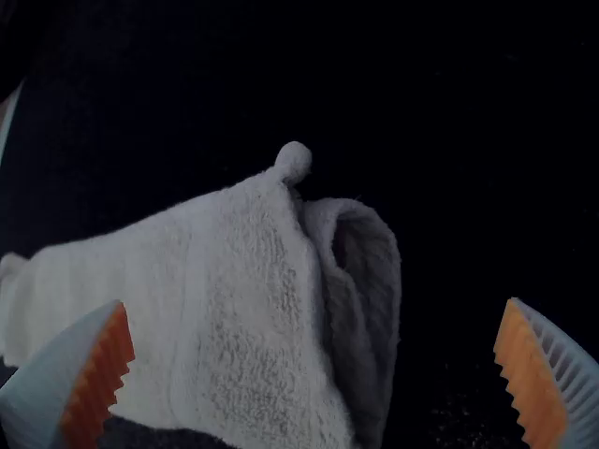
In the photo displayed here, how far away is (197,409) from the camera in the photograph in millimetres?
172

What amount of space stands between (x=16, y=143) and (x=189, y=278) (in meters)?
0.560

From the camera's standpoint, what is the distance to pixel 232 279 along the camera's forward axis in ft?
0.554

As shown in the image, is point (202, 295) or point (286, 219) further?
point (202, 295)

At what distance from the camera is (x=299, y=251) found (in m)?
0.143

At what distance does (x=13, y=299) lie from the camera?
350 mm

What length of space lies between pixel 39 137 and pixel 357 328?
495mm

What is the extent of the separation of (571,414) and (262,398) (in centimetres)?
9.9

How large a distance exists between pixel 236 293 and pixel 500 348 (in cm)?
8.6

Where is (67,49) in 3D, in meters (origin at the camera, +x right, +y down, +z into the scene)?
(-0.288, -0.224, 0.525)

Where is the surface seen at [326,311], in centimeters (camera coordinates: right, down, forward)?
(0.5, 2.1, 14.0)

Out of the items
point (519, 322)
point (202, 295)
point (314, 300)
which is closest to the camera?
point (519, 322)

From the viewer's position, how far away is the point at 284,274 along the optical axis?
0.150 m

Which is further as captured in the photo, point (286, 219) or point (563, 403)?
point (286, 219)

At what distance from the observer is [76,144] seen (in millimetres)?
394

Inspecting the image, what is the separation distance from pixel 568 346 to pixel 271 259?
91 millimetres

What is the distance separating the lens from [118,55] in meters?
0.380

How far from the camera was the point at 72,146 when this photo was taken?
1.316 ft

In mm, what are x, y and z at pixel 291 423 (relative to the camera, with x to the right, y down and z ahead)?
(-4, 57, 146)

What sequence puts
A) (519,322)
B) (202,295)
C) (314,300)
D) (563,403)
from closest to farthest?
(563,403)
(519,322)
(314,300)
(202,295)

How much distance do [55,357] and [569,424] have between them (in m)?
0.108

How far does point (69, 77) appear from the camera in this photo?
1.559 ft

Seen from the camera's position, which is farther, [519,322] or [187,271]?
[187,271]
